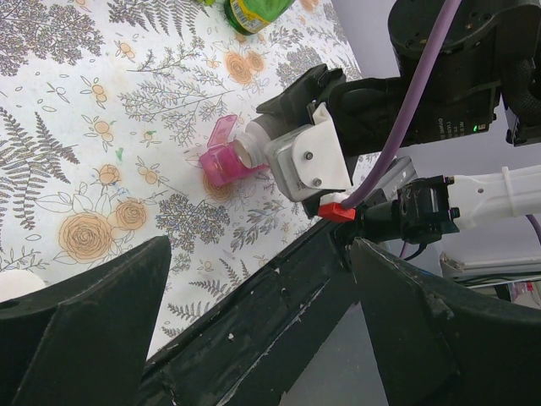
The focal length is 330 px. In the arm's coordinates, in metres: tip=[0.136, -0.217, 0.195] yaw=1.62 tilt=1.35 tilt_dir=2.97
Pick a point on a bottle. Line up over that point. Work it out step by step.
Bottle: at (248, 16)
Going straight down, the gripper lands at: (110, 286)
Offset right in the image: about 0.097 m
Offset up in the image: about 0.348 m
Image right, in the arm's axes = (cos(yaw), sin(yaw)) = (cos(1.62), sin(1.62)) = (-0.049, 0.999)
Image up, in the arm's axes = (-sin(yaw), cos(yaw)) = (-0.999, -0.049)
Move = offset right * image right + offset up * image up = 0.097 * (-0.049, 0.999) + 0.348 * (-0.999, -0.049) = (-0.352, 0.080) m
Goal = tip + move = (0.136, -0.217) + (-0.352, 0.080) = (-0.216, -0.137) m
Length of the move = sqrt((-0.352)^2 + 0.080^2) = 0.361 m
Lined up before the move (within 0.02 m)? 0.361 >= 0.02, so no
